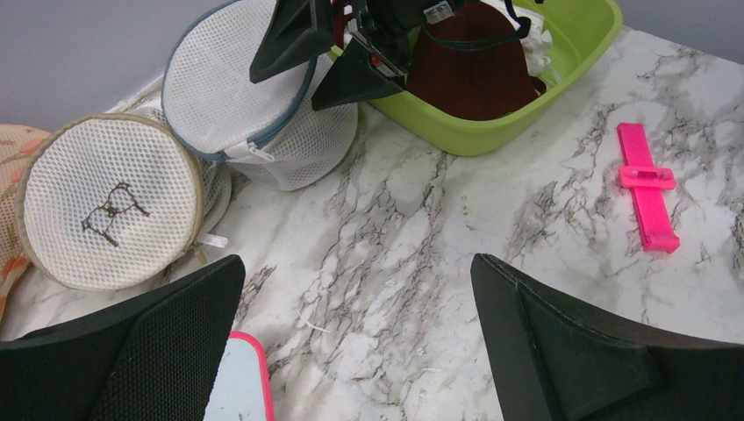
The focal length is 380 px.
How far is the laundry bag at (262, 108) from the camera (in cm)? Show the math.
Physical size ≈ 19.9 cm
Opposite edges: (190, 28), (324, 176)
Size in pixels = √((324 − 190)² + (176 − 28)²) = 200 px
Distance = focal length × physical size ÷ size in pixels = 380 × 19.9 ÷ 200 = 37.8 cm
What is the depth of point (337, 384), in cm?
32.1
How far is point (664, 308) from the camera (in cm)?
33.2
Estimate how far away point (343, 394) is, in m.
0.317
